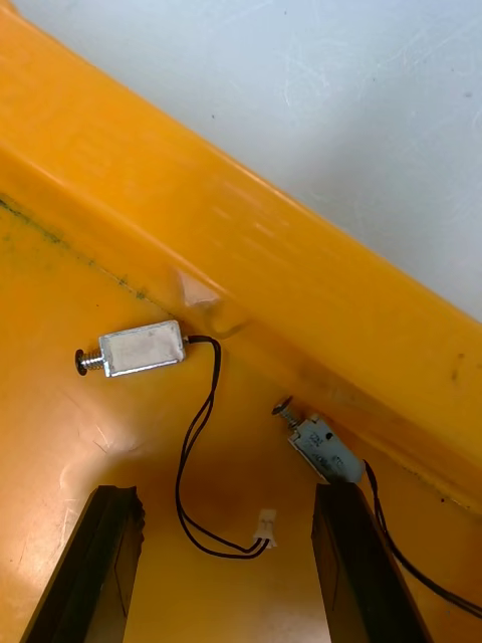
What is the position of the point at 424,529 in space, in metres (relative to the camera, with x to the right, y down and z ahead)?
(0.055, 0.063, 0.112)

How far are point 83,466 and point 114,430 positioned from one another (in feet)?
0.042

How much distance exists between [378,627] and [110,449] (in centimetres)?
7.4

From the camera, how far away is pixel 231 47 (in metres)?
0.122

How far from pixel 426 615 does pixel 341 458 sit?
55 millimetres

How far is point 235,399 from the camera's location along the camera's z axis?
11.1 centimetres

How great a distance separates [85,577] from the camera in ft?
0.240

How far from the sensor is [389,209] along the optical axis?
0.121 m

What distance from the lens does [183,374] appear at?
111mm

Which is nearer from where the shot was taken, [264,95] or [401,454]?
[401,454]

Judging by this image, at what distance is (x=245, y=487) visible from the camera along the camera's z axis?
0.109 meters

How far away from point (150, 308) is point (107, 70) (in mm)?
75

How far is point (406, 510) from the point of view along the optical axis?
112mm

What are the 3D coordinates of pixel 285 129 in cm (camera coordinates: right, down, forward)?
(1.7, -5.6, 12.1)

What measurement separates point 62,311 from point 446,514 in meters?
0.124

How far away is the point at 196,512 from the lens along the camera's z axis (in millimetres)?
108

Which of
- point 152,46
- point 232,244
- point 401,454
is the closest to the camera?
point 232,244

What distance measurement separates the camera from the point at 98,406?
4.27 inches

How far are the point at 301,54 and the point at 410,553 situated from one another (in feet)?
0.503

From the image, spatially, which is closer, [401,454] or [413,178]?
[401,454]

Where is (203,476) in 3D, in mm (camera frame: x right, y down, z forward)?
(-8, 46, 109)

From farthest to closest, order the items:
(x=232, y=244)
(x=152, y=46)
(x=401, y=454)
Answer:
1. (x=152, y=46)
2. (x=401, y=454)
3. (x=232, y=244)
